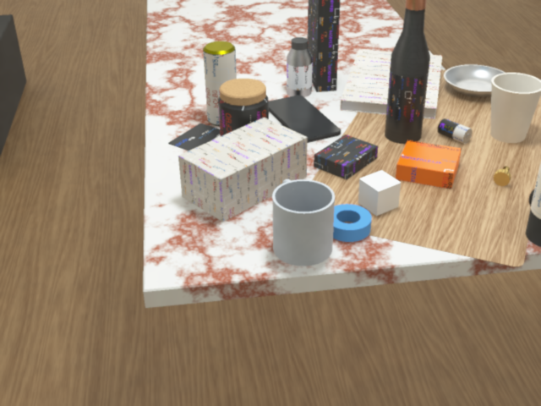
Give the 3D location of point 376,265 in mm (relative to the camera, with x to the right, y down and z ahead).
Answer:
(133, 78, 912)

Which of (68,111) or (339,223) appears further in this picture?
(68,111)

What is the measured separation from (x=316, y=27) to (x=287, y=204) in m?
0.466

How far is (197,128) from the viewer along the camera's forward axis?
1223 millimetres

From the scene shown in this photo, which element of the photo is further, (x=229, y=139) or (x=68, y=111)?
(x=68, y=111)

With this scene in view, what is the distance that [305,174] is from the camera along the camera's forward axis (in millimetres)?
1084

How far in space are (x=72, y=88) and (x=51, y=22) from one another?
2.944 feet

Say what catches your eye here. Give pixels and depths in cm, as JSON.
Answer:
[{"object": "block", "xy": [379, 193], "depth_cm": 98.2}, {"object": "phone", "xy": [303, 118], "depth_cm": 123.4}]

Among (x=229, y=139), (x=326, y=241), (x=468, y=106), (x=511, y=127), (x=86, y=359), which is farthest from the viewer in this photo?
(x=86, y=359)

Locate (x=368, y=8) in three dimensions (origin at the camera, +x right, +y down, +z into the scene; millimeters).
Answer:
(232, -460, 1728)

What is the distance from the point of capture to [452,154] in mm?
1087

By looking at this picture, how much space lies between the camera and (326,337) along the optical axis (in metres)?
1.853

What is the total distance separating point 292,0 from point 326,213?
40.94 inches

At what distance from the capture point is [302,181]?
930 mm

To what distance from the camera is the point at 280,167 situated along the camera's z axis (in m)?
1.034

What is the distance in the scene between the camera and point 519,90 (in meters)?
1.180

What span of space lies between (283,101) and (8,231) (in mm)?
1310

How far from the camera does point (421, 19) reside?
107.6cm
